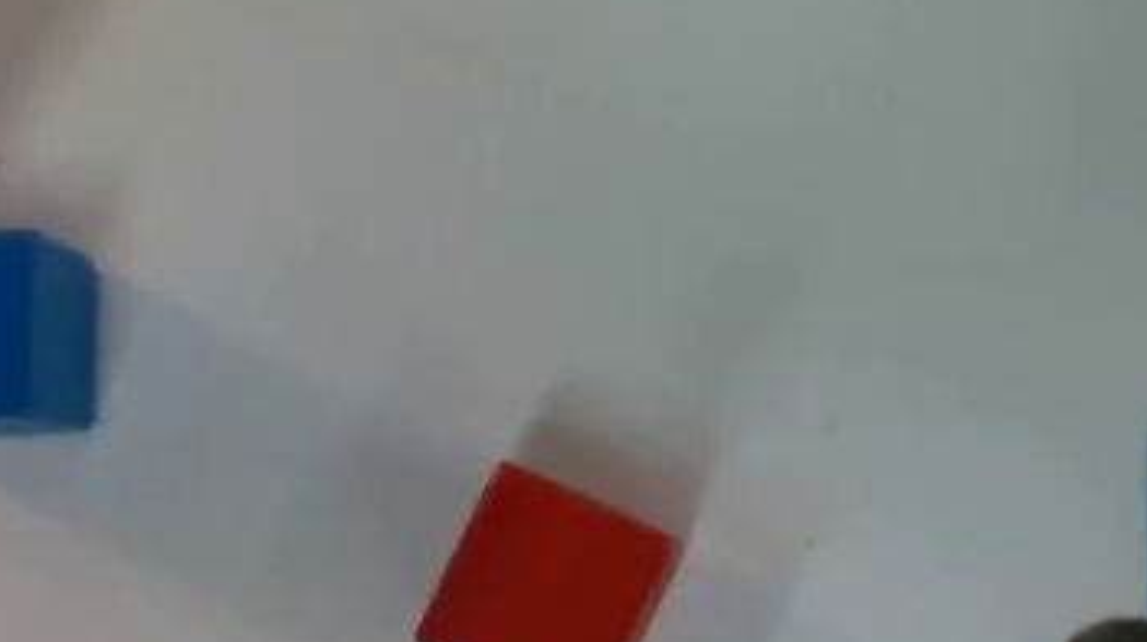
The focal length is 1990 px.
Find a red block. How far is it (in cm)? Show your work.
Position in the image: (555, 581)
Edges: (455, 548), (640, 633)
Size in pixels = √((640 - 455)² + (633 - 548)²) = 204 px
Actual size ≈ 3.0 cm
Distance = focal length × actual size / size in pixels = 1990 × 3.0 / 204 = 29.3 cm
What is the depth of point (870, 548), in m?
0.326
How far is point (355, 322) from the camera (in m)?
0.329
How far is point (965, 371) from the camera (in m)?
0.331
